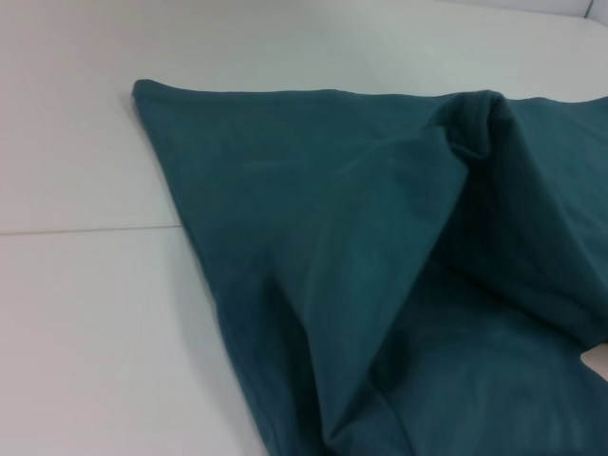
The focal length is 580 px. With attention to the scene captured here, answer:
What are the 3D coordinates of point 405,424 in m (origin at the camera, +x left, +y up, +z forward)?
(-0.044, -0.079, 0.240)

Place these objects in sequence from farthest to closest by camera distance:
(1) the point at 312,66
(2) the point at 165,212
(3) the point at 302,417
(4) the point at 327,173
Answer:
(1) the point at 312,66 → (4) the point at 327,173 → (2) the point at 165,212 → (3) the point at 302,417

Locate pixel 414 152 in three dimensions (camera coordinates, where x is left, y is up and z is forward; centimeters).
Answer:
(-5.5, 3.7, 27.2)

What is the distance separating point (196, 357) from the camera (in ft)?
0.84

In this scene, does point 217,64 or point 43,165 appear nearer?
point 43,165

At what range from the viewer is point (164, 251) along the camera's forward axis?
311 mm

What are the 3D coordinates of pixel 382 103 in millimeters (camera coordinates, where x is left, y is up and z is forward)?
(-77, 118, 530)

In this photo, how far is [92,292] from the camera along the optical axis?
277mm

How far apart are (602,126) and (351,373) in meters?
0.48

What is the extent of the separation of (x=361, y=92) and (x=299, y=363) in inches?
14.09

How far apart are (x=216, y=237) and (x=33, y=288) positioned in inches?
3.79

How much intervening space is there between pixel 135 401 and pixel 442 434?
0.12 metres

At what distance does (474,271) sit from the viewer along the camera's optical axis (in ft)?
1.05

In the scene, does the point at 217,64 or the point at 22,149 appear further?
the point at 217,64

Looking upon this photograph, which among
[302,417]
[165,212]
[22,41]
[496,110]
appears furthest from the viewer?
[22,41]

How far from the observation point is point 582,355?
29.6 cm

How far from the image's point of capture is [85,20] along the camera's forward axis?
58.1 centimetres

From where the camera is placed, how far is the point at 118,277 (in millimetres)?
288

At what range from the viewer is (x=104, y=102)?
0.44 m

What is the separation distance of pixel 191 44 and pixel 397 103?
21.4 centimetres

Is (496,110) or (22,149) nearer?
(496,110)

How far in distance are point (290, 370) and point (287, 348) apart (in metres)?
0.01

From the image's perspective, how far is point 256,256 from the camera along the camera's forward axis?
315mm
